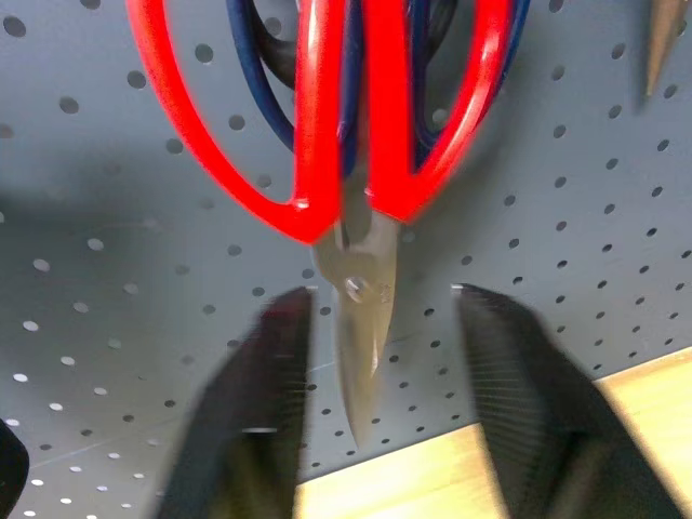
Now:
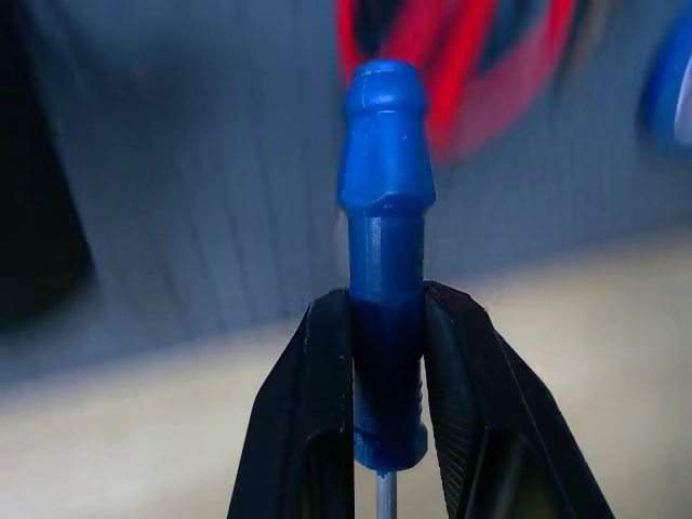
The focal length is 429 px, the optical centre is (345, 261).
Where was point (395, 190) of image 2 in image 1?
moved
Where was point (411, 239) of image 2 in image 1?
moved
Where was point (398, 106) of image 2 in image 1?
moved
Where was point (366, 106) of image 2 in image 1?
moved
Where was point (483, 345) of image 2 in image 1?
on the gripper
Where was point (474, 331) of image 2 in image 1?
on the gripper
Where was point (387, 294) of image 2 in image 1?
moved
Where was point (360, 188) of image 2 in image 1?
moved
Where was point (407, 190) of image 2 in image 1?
moved
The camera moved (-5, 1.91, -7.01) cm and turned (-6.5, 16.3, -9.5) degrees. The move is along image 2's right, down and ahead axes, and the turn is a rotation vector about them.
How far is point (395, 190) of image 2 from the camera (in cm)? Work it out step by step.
Match in image 1: it moved, so can't triangulate
Depth: about 8.4 cm
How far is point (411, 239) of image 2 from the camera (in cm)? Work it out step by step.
Match in image 1: it moved, so can't triangulate
Depth: about 8.8 cm
